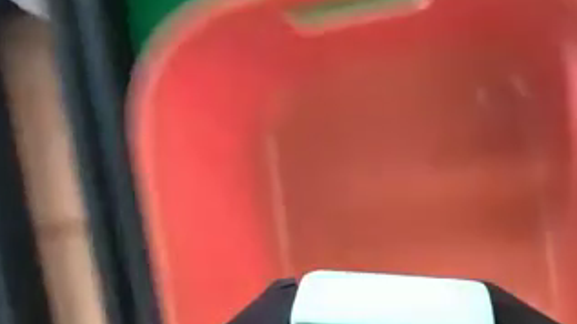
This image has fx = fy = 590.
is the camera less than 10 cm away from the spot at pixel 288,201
no
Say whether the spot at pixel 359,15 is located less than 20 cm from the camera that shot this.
yes
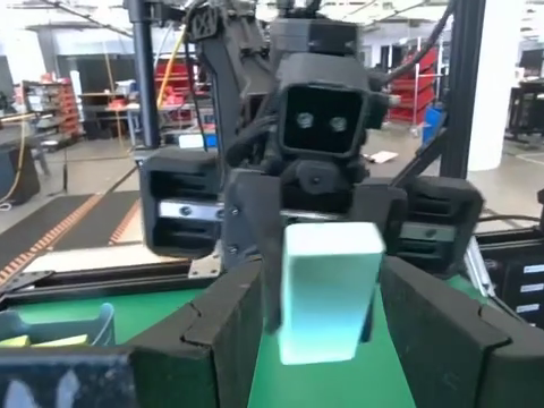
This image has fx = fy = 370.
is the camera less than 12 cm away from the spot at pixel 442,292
yes
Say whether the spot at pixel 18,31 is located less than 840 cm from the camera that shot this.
yes
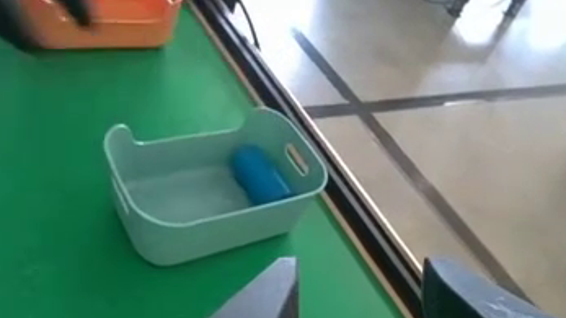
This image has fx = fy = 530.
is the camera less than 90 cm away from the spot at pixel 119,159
yes
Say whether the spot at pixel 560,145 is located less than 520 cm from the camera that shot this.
yes
